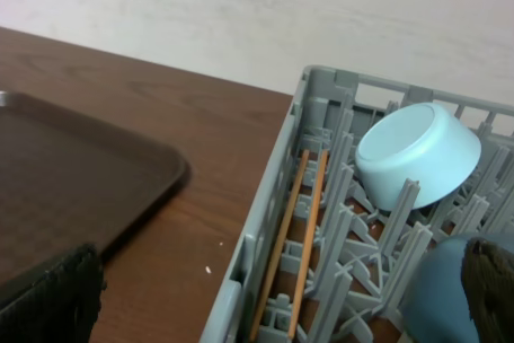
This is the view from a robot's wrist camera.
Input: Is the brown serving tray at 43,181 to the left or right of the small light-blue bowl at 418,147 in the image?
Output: left
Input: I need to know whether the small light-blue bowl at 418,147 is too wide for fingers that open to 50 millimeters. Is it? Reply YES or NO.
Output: YES
